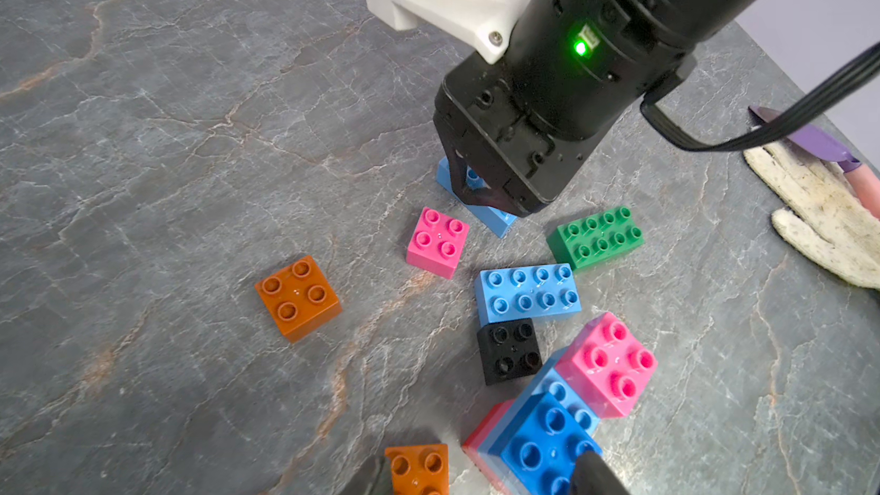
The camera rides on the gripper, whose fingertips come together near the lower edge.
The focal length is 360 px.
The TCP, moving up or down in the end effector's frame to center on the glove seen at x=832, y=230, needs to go 0.03 m down.
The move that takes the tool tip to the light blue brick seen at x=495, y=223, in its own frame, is 0.01 m to the right, 0.00 m up and 0.17 m forward.
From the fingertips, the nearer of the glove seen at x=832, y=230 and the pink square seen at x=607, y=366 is the pink square.
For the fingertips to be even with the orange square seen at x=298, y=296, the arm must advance 0.10 m.
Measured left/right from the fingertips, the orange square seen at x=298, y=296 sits 0.10 m to the left.
